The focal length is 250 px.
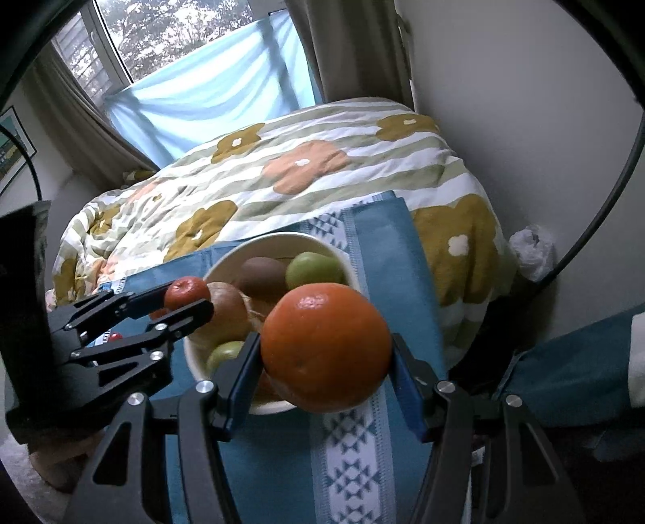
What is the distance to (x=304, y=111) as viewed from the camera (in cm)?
94.2

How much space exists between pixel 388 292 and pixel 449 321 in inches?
11.73

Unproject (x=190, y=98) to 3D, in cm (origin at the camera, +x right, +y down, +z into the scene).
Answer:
(-79.5, -106.1, 104.0)

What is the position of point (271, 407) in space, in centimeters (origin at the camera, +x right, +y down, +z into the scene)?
(-4.3, 11.1, 18.3)

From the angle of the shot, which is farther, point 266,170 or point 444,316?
point 266,170

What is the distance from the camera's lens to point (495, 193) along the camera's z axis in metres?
0.68

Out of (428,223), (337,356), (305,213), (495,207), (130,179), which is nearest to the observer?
(337,356)

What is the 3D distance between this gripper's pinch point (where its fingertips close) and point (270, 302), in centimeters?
14.9

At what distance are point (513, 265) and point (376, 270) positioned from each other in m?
0.50

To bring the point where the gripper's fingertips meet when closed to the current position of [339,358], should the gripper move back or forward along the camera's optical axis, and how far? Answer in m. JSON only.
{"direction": "back", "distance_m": 0.040}

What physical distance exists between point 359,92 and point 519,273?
1.17 m

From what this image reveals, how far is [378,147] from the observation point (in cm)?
70.5

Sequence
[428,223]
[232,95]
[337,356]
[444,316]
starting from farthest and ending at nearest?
1. [232,95]
2. [428,223]
3. [444,316]
4. [337,356]

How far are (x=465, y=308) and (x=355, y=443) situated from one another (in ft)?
1.30

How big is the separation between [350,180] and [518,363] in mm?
622

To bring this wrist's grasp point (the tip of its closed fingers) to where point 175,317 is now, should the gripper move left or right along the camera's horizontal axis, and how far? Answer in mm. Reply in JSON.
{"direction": "left", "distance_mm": 96}

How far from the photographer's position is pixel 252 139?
37.01 inches

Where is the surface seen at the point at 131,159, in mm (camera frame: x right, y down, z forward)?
(-1313, -790, 1165)

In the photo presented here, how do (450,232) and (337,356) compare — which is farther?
(450,232)

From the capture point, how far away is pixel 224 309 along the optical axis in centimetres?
21.5

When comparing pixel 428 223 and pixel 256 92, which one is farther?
pixel 256 92

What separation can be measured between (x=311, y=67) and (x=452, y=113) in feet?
2.53

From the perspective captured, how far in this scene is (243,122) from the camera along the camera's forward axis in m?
1.25

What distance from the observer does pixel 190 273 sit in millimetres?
342

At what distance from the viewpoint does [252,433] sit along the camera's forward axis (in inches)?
7.98

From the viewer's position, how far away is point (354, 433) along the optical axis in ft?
0.61

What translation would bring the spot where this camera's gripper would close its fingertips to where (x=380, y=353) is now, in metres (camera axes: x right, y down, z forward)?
(0.022, -0.005, -0.035)
